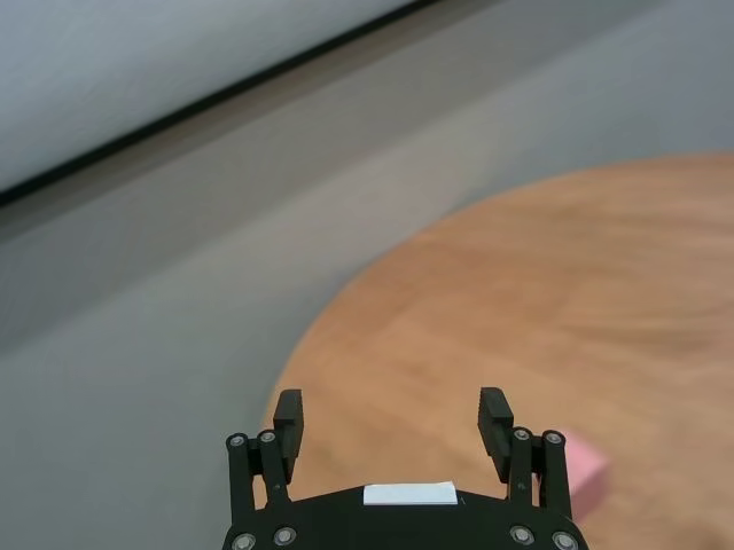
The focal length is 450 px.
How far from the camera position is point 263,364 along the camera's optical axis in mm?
554

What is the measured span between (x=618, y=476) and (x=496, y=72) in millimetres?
485

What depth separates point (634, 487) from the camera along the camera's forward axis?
0.243 meters

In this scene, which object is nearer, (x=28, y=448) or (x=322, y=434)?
(x=322, y=434)

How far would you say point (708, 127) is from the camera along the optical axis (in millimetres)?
771

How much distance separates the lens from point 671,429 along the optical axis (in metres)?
0.261

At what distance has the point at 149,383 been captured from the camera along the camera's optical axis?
19.69 inches

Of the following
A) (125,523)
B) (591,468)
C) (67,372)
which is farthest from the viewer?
(125,523)

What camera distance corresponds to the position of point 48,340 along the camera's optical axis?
0.441 metres

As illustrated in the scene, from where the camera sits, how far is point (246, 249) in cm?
50.0

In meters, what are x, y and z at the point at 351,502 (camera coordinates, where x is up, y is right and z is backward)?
(-0.052, -0.002, -0.104)

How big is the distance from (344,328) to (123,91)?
0.301 metres

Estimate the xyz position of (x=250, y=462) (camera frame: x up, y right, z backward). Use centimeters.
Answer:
(-5.8, -3.5, -14.2)

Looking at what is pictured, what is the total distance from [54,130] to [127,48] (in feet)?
0.309

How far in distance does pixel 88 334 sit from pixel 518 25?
2.000 ft

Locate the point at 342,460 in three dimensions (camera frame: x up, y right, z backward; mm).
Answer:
(-134, -14, -332)

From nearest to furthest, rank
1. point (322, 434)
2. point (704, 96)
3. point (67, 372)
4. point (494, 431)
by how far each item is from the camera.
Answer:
point (494, 431) → point (322, 434) → point (67, 372) → point (704, 96)

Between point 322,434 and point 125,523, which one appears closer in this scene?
point 322,434

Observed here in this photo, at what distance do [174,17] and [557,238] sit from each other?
1.367 feet

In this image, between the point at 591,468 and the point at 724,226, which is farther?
the point at 724,226

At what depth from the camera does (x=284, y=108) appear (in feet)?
1.537

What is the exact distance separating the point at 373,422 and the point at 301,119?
0.319m

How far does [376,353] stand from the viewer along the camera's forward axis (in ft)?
1.378
